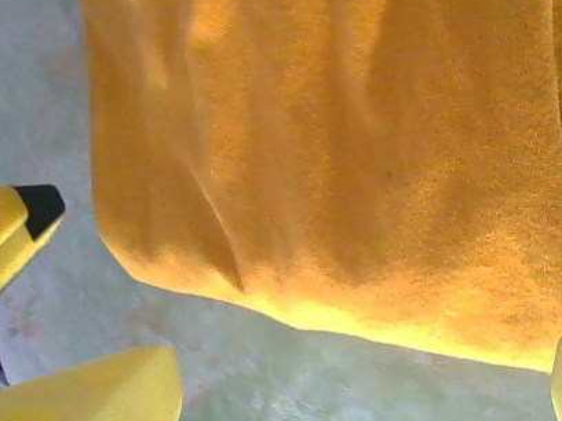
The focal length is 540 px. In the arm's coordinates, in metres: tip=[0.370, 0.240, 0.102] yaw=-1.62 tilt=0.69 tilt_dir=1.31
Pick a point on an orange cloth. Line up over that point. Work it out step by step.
Orange cloth: at (362, 128)
Spot straight below the gripper: (489, 260)
Gap right in the image ≈ -0.039 m
Gap up in the image ≈ 0.027 m
Image right, in the arm's axes = (cos(yaw), sin(yaw)) = (cos(-1.62), sin(-1.62)) = (-0.049, -0.999)
Image up, in the arm's axes = (-sin(yaw), cos(yaw)) = (0.999, -0.049)
Move = gap right * image right + gap up * image up = -0.039 * (-0.049, -0.999) + 0.027 * (0.999, -0.049) = (0.029, 0.038) m
Goal = tip + move = (0.370, 0.240) + (0.029, 0.038) = (0.399, 0.278) m
Distance to move = sqrt(0.029^2 + 0.038^2) = 0.048 m
Lined up before the move (within 0.02 m)? 0.048 >= 0.02, so no
